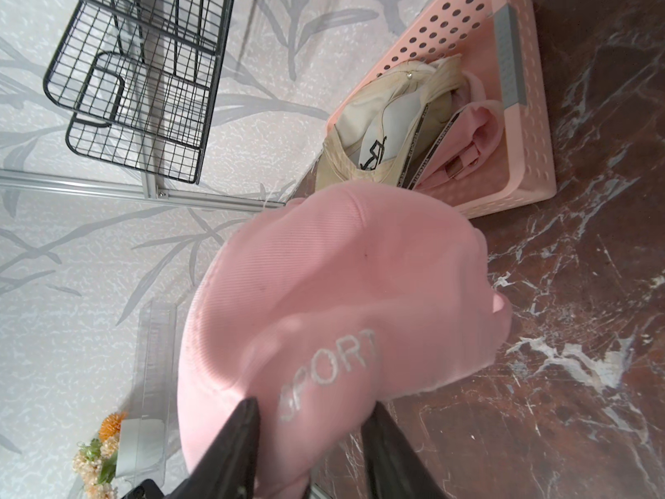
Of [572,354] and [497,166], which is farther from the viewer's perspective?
[497,166]

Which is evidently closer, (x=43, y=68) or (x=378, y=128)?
(x=378, y=128)

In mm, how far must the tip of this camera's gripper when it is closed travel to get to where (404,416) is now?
394

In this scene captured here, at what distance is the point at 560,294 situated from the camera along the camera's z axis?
0.895 ft

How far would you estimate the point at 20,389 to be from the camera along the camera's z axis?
0.536 meters

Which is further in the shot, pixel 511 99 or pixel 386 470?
pixel 511 99

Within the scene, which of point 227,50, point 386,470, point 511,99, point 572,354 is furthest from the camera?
point 227,50

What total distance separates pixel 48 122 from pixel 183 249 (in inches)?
15.02

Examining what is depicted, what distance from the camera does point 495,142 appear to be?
1.001 feet

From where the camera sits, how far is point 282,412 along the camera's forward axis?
7.8 centimetres

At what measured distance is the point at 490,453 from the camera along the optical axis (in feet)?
1.045

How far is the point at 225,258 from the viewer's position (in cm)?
9.9

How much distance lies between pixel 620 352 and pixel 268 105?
23.78 inches

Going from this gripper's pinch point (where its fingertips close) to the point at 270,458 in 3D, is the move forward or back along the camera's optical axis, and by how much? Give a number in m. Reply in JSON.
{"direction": "back", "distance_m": 0.017}

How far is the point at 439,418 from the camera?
14.79 inches

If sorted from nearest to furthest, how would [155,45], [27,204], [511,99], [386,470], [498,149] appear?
1. [386,470]
2. [511,99]
3. [498,149]
4. [155,45]
5. [27,204]

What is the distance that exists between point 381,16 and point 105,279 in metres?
0.806

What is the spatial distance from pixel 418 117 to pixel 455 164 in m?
0.094

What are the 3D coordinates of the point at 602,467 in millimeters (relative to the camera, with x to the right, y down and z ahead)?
(216, 163, 245)

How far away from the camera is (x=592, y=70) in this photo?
0.858 feet

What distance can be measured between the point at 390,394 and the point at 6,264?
2.998ft

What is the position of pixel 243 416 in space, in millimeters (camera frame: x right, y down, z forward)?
(-25, 44, 76)

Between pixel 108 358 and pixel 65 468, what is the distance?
0.687 ft

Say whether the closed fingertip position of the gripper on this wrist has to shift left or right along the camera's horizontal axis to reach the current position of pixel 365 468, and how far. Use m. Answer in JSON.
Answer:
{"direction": "right", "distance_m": 0.018}

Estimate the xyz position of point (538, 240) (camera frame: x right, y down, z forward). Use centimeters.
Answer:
(19.7, -0.8, 29.0)

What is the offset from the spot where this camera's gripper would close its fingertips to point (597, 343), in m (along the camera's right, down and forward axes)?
(0.225, 0.021, 0.157)

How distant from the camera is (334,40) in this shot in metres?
0.476
